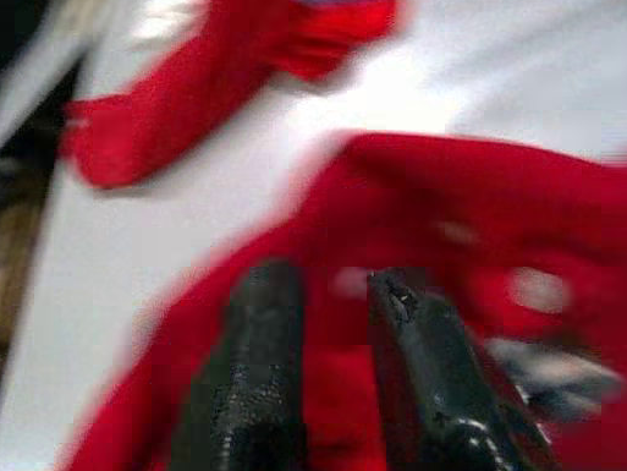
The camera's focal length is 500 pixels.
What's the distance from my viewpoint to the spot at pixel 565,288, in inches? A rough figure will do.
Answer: 5 inches
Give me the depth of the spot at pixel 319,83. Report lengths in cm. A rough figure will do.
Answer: 37 centimeters
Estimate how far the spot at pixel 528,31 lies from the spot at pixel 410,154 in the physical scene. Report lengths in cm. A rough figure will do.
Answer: 18 centimeters
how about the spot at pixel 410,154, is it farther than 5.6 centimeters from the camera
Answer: yes
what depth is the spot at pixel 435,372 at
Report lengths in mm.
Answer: 64 millimeters
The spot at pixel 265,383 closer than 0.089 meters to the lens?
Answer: yes
